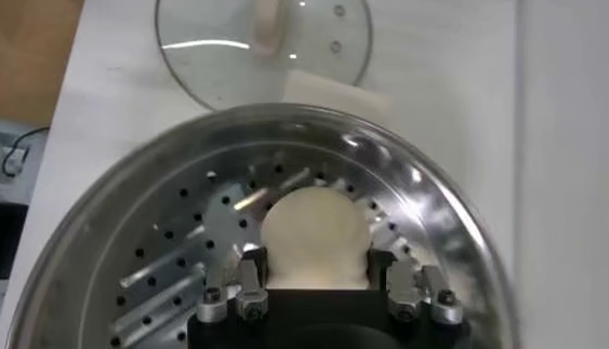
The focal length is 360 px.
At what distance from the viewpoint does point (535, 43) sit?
0.50 m

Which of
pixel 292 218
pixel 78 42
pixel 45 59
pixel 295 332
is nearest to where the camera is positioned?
pixel 295 332

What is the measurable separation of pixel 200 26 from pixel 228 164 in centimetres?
27.0

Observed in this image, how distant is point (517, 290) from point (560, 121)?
22.4 cm

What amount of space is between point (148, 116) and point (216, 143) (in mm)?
219

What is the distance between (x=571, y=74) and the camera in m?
0.47

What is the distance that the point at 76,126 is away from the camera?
0.43 meters

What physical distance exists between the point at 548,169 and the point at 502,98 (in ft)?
0.37

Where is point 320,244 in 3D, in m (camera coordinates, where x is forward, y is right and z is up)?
(0.219, 0.010, -0.043)

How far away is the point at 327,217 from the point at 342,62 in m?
0.30

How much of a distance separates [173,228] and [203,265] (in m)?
0.04

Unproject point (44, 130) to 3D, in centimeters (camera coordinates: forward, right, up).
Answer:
(91.2, -68.1, 11.6)

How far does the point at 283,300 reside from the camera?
0.521 ft

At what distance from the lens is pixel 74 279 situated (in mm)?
225

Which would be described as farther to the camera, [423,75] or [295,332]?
[423,75]

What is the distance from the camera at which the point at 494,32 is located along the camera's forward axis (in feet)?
1.66

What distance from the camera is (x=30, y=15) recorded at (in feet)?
3.67

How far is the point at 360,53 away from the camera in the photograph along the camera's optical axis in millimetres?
468

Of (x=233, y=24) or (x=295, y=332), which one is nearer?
(x=295, y=332)

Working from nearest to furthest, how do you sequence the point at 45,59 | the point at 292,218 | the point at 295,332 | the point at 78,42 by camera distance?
the point at 295,332 → the point at 292,218 → the point at 78,42 → the point at 45,59

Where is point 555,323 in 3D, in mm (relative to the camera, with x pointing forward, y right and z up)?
(433, 306, -182)

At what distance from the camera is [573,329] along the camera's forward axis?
43.5 cm

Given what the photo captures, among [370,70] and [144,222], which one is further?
[370,70]
